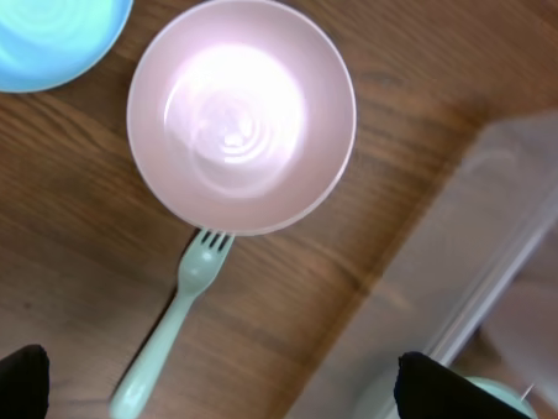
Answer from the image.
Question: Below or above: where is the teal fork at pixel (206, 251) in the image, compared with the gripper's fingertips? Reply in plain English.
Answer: The teal fork at pixel (206, 251) appears above the gripper's fingertips in the image.

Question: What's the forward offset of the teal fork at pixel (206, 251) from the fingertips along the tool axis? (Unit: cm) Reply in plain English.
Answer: Roughly 15.3 cm.

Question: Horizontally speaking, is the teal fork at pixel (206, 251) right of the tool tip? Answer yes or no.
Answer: No

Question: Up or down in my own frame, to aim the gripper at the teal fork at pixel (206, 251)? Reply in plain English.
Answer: It's down.

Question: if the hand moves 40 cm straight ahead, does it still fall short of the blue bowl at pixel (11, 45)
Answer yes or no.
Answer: No

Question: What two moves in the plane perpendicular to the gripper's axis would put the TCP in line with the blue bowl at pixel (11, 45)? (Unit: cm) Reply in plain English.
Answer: It's 12.3 cm left and 6.4 cm up.

